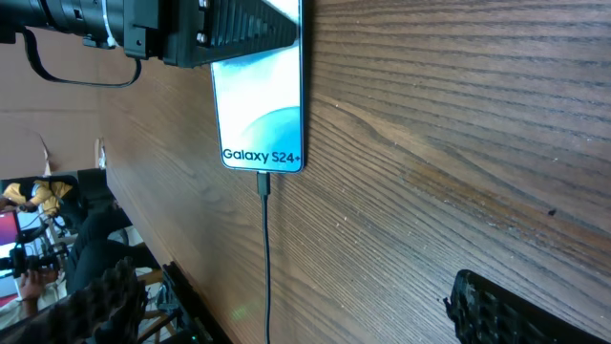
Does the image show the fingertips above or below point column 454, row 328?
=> Above
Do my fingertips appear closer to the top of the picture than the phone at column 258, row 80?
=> No
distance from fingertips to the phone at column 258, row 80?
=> Around 18.6 centimetres
